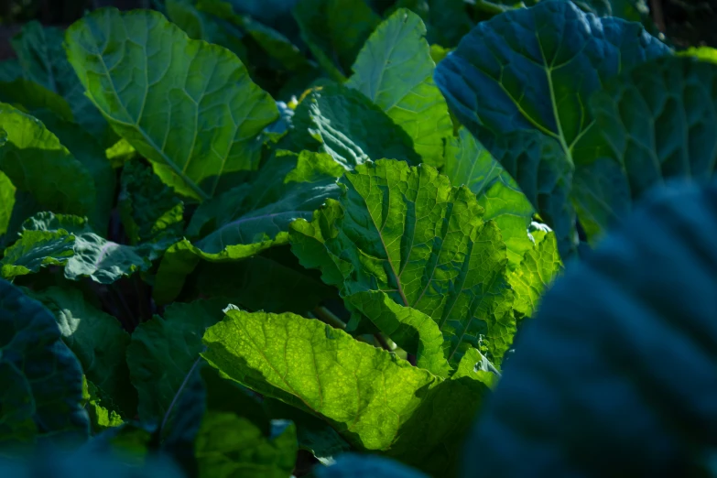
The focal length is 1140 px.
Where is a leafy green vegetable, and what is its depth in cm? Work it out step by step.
Location: (345, 383)
Edge pixels: (208, 331), (458, 429)
Size in pixels = √((458 - 208)² + (429 - 331)²) = 269 px
Real size ≈ 21.0 cm
Distance = focal length × real size / size in pixels = 1140 × 21.0 / 269 = 89.0 cm
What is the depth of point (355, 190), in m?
0.99
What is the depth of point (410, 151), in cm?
116.3
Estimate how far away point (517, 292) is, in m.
0.97
